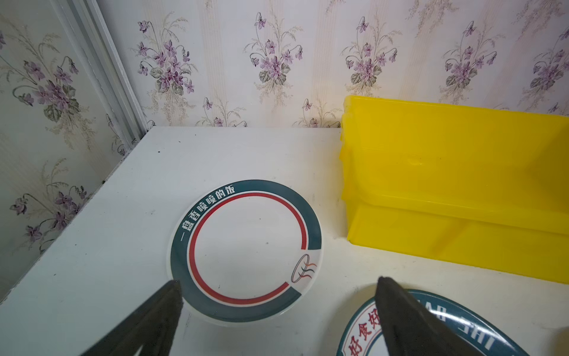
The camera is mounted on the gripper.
Going by the photo, to move the yellow plastic bin at (x=457, y=176) to where the lettered plate at (x=246, y=251) is, would you go right or left?
=> left
Which is it in the photo: is the yellow plastic bin at (x=457, y=176) up or down from the lettered plate at (x=246, y=251)?
=> up
If the gripper were moved 2 inches forward, would its fingertips stop short of the lettered plate at (x=246, y=251)?
=> yes
